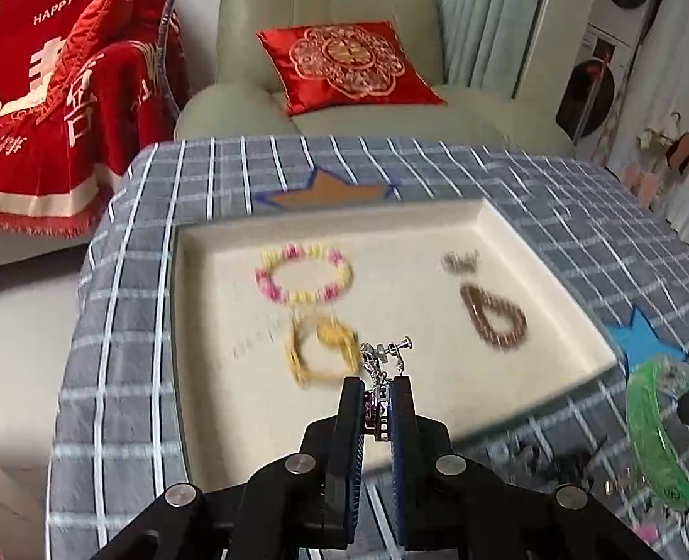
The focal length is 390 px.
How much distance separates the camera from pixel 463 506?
2.58 inches

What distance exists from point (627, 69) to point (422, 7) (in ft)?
4.869

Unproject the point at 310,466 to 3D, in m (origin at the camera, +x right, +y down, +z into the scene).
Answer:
(-0.008, 0.041, 0.078)

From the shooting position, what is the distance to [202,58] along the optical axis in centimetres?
131.0

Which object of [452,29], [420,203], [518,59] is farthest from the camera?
[452,29]

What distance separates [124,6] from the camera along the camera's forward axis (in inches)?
29.36

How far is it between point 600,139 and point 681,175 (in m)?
0.574

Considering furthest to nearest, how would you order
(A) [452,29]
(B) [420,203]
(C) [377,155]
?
(A) [452,29] → (C) [377,155] → (B) [420,203]

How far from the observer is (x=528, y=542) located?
0.060m

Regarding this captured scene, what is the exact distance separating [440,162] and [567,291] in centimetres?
27.3

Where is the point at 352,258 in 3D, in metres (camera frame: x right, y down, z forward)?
(0.006, -0.018, 0.319)

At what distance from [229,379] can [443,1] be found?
1543 mm

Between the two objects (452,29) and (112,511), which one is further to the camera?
(452,29)

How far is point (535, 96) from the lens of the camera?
1.201 metres

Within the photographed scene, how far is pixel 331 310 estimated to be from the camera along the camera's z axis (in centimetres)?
27.6

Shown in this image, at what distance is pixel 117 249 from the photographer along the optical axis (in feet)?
0.973

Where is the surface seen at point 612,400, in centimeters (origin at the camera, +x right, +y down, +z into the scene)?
(20.5, 9.3, 23.7)

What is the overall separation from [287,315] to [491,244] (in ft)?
0.702

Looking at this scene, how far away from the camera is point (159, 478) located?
18.0cm

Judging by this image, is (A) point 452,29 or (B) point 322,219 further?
(A) point 452,29

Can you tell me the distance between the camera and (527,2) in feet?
3.052

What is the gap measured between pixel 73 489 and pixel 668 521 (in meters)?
0.385

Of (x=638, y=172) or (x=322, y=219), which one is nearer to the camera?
(x=322, y=219)
